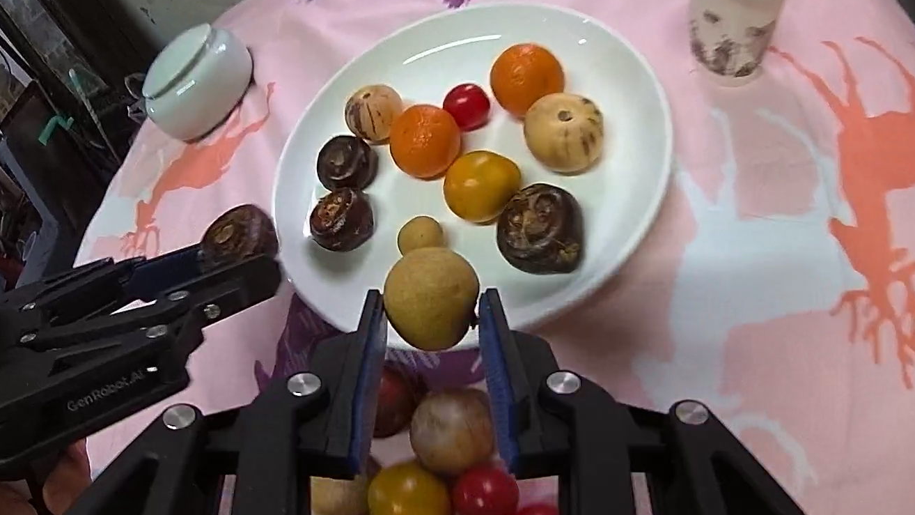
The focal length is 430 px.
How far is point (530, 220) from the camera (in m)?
0.205
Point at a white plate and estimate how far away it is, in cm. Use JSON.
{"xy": [442, 52], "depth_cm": 32.4}
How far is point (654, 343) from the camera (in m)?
0.181
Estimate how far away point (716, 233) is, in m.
0.191
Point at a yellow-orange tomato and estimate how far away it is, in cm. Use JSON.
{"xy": [481, 181], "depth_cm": 22.1}
